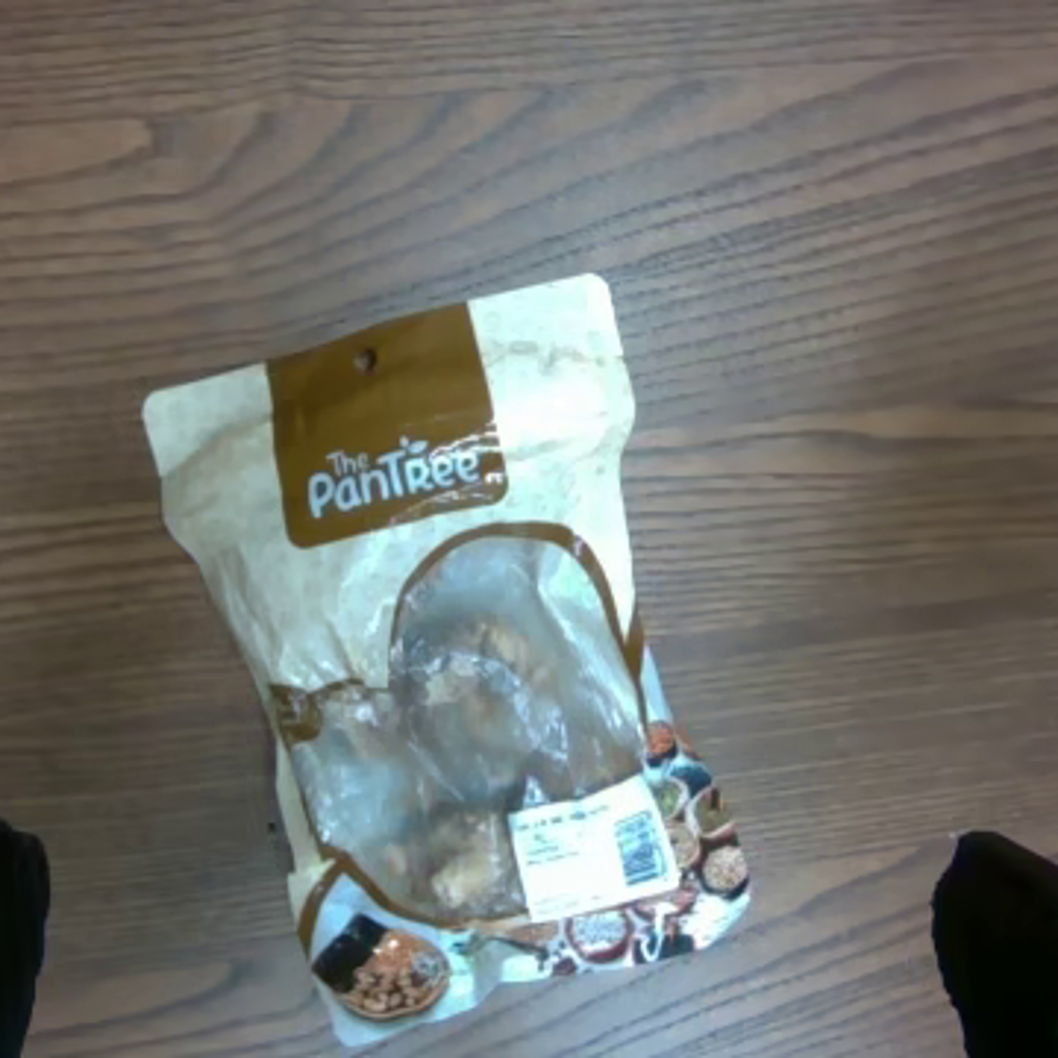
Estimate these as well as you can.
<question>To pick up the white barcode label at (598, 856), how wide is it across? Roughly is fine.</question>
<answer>around 48 mm</answer>
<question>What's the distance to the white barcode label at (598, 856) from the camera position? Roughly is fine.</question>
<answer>around 302 mm</answer>
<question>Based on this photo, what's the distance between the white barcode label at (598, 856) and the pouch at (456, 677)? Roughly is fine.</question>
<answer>around 72 mm</answer>
